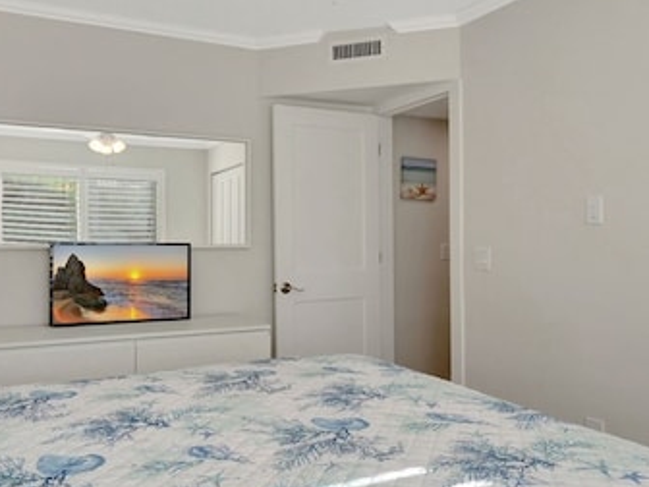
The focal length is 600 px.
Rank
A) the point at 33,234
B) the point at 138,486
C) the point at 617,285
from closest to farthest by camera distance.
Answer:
the point at 138,486, the point at 617,285, the point at 33,234

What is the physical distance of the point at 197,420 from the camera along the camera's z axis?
162 cm

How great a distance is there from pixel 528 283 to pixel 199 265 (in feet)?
6.07

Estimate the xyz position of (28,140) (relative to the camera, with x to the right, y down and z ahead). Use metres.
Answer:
(-1.57, -0.55, 3.17)

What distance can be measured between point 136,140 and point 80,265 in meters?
0.77

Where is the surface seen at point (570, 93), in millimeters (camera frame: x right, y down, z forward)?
(1120, -682, 2753)

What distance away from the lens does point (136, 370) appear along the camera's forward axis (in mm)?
3050

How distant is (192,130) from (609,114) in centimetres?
224

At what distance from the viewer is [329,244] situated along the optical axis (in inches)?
153

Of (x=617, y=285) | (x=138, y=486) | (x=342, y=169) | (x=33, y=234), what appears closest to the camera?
(x=138, y=486)

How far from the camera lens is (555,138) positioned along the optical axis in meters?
2.83

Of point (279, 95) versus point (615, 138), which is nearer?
point (615, 138)

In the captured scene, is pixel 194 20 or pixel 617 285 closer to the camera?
pixel 617 285

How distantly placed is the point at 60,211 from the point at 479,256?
2277 mm

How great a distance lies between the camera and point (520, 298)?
9.98 feet

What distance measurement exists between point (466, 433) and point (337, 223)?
8.23ft

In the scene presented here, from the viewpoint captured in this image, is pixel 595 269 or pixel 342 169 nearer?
pixel 595 269

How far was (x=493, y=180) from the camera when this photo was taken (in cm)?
319

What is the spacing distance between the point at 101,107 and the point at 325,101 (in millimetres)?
1371

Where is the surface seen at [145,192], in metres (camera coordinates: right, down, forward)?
(-1.02, -0.29, 3.43)

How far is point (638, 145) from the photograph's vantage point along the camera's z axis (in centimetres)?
248

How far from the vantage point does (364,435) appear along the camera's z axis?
58.6 inches

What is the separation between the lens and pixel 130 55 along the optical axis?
341cm
